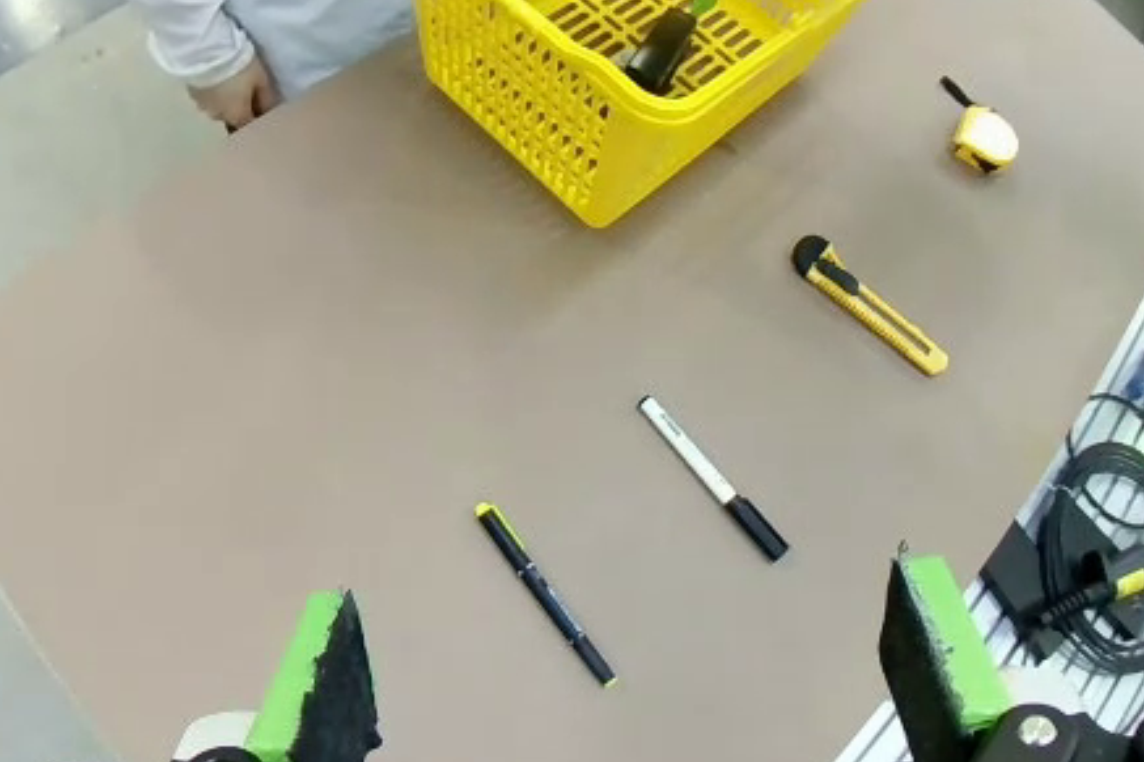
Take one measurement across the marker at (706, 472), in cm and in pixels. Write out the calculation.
Real size ≈ 13.7 cm
Edges: (641, 399), (781, 555)
Apparent size = √((781 − 641)² + (555 − 399)²) = 210 px
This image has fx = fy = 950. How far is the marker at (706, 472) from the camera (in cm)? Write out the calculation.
Depth = focal length × real size ÷ apparent size = 950 × 13.7 ÷ 210 = 62.0 cm
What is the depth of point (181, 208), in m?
0.628
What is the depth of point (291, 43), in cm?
87.0
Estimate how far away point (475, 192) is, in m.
0.673
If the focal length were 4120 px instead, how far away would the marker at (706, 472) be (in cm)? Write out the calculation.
Depth = focal length × real size ÷ apparent size = 4120 × 13.7 ÷ 210 = 268.8 cm
